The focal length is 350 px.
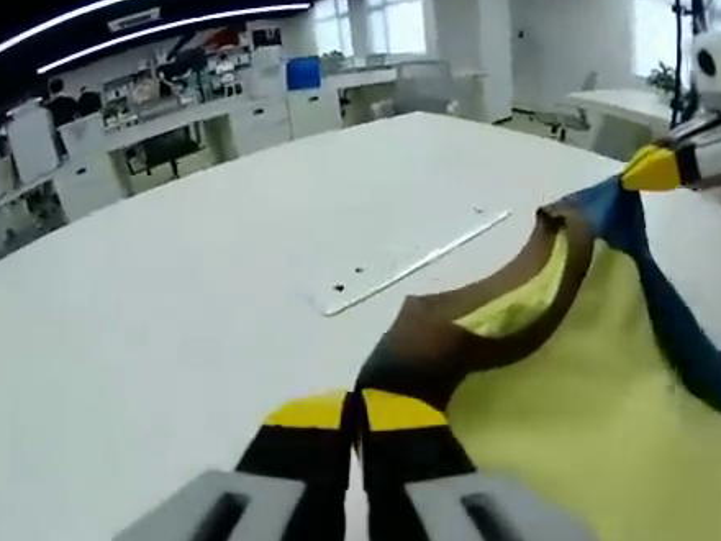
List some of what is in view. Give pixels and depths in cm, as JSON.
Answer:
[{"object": "desk", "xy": [138, 353], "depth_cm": 27.9}, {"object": "yellow garment", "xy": [597, 435], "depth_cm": 17.1}]

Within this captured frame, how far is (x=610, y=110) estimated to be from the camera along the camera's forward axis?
5.013 feet

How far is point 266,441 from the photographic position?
0.08 m

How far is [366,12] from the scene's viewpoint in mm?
5064

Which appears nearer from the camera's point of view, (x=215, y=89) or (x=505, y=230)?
(x=505, y=230)

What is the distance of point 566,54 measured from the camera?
11.194 ft

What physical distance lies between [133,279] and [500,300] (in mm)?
430

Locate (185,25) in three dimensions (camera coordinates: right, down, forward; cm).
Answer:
(-318.2, -441.5, 452.3)

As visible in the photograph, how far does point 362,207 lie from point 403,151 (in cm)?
27.4

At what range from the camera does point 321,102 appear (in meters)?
2.15

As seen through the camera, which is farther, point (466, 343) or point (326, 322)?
point (326, 322)

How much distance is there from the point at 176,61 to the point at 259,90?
3.87 meters

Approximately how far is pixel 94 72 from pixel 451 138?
21.925 feet

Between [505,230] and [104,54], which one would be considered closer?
[505,230]

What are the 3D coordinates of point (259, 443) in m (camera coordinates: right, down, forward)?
(-0.026, 0.046, 0.081)

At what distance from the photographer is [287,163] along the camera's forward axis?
0.70 meters

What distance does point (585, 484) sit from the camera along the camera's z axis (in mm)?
147

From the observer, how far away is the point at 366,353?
27.2 cm
